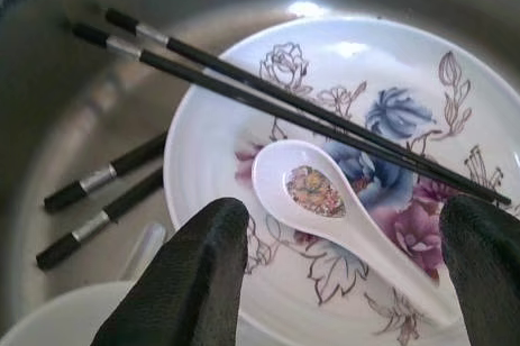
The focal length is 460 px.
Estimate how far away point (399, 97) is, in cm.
24.4
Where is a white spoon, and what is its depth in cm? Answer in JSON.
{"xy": [317, 193], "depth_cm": 21.7}
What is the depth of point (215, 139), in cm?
22.2
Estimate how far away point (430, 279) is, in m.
0.201
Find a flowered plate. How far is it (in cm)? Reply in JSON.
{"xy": [452, 143], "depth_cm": 23.6}
